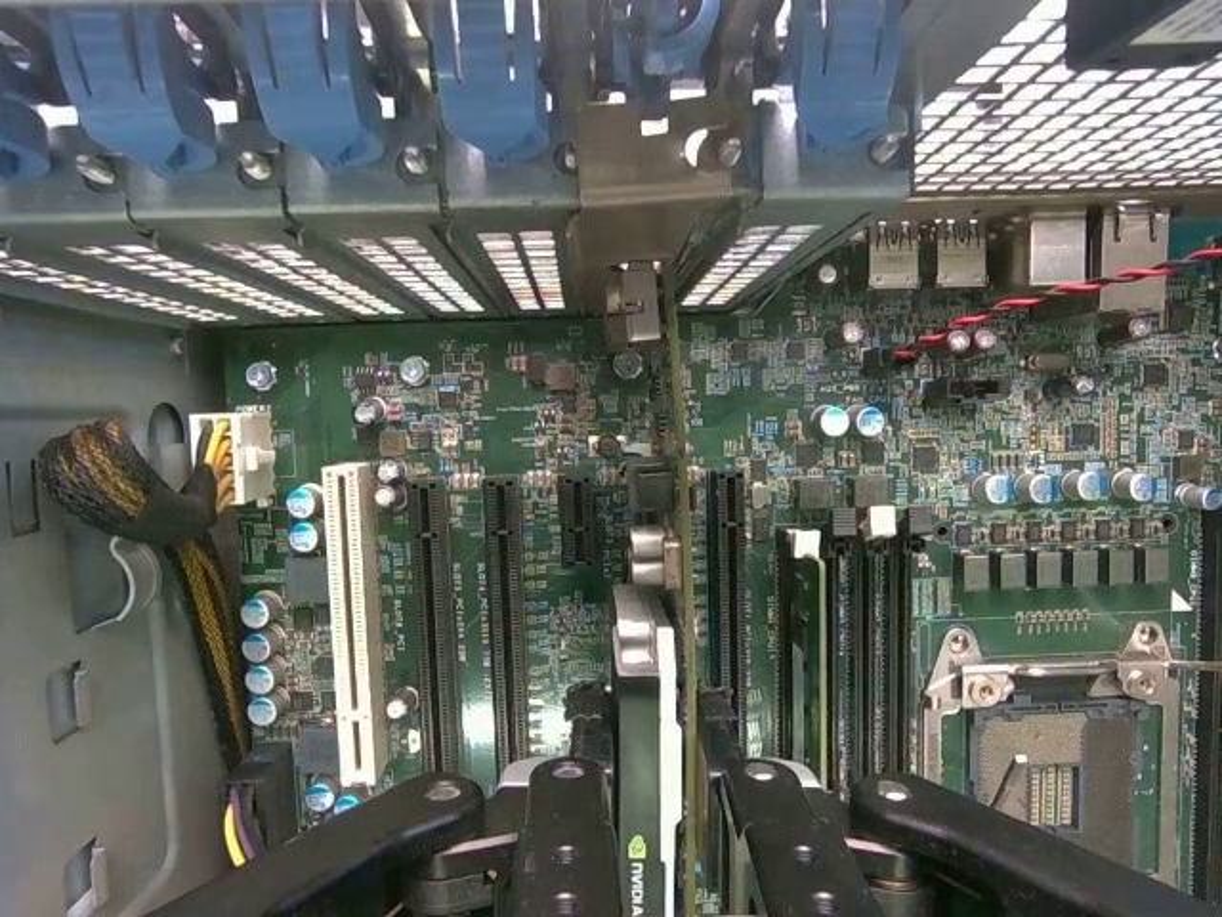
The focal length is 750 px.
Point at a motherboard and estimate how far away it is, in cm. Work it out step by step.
Position in the image: (944, 545)
Opposite edges: (240, 510), (1202, 579)
Size in pixels = √((1202 - 240)² + (579 - 510)²) = 964 px
Actual size ≈ 27.5 cm
Distance = focal length · actual size / size in pixels = 750 · 27.5 / 964 = 21.4 cm
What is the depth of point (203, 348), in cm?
20.3
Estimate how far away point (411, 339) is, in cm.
20.5
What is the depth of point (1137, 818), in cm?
21.9
